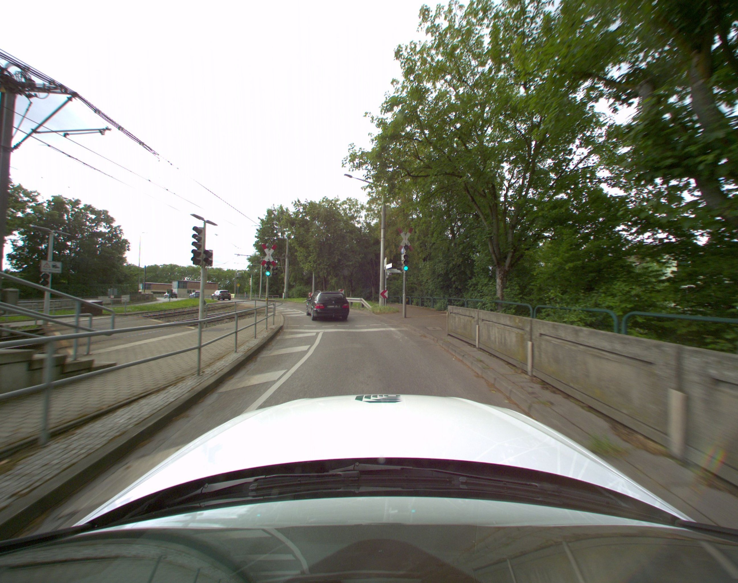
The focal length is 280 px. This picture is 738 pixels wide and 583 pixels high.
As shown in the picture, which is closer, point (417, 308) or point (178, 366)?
point (178, 366)

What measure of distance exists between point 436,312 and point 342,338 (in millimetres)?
8626

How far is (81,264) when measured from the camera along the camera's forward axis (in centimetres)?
2662

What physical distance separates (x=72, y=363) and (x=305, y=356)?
12.5 feet

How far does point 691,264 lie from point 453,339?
5.30 m

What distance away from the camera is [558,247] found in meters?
8.44

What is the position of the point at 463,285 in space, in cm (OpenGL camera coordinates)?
(534, 25, -1658)

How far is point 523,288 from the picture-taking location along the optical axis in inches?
504

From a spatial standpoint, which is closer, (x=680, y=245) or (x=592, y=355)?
(x=592, y=355)

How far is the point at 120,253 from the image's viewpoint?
3106 centimetres

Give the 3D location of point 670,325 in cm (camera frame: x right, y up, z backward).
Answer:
(613, -73, -571)

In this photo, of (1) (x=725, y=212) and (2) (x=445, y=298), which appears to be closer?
(1) (x=725, y=212)

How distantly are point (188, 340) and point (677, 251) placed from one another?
13.4 meters

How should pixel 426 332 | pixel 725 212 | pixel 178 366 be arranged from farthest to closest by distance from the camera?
pixel 426 332, pixel 178 366, pixel 725 212

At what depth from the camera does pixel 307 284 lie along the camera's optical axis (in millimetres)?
58166

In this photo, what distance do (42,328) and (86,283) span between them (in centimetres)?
2413

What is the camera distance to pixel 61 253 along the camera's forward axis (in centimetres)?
2487

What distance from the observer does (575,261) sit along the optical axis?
757 centimetres

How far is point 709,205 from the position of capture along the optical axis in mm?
4025

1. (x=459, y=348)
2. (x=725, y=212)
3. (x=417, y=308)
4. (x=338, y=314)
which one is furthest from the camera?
(x=417, y=308)

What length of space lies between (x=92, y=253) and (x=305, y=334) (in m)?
33.0

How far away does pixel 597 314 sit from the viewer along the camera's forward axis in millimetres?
6501

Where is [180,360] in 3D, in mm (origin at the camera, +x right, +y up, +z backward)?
(-3940, -1421, -5632)
